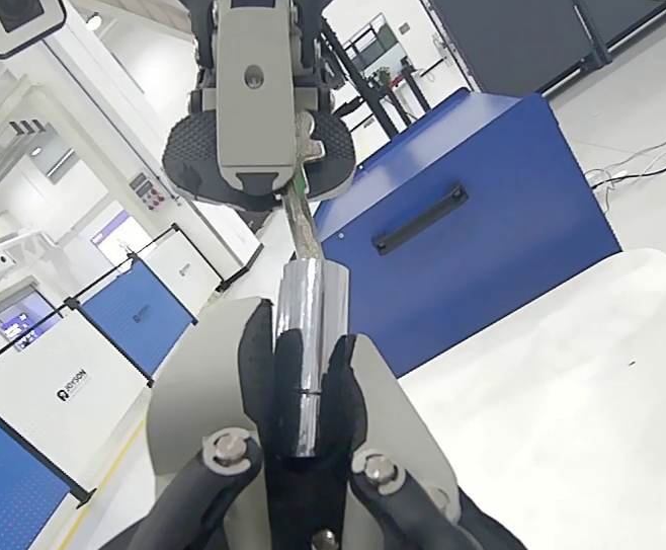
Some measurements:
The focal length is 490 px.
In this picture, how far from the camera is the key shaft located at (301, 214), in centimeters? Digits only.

14.5

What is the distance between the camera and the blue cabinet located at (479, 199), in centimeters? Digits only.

67.2

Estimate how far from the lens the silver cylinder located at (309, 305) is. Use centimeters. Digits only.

12.5

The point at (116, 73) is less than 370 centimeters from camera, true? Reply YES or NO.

NO.

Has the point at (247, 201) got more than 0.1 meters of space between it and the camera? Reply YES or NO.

YES.

